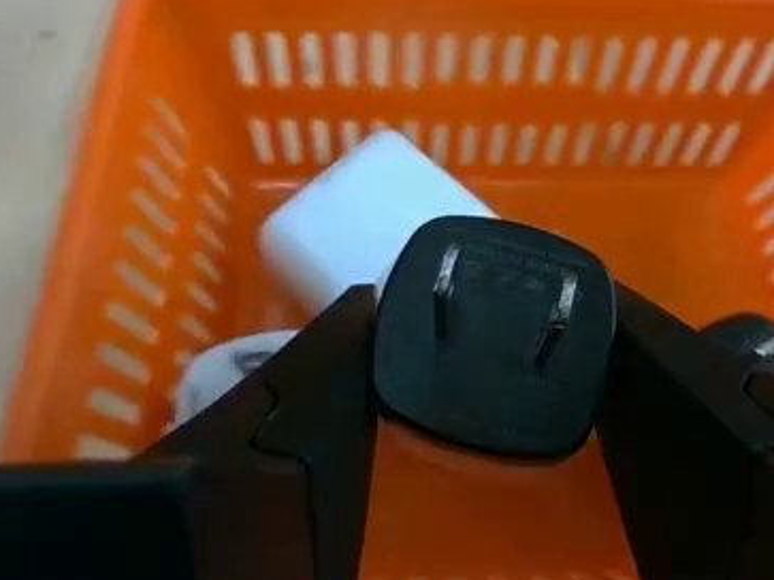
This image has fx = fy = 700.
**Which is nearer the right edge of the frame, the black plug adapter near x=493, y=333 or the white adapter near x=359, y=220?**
the black plug adapter

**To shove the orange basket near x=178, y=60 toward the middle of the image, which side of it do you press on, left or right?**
left

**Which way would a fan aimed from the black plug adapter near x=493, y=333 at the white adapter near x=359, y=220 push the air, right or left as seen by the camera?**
left

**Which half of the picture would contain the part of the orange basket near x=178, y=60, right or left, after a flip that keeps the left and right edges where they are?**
left

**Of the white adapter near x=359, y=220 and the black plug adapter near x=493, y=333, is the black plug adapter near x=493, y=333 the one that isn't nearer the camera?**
no

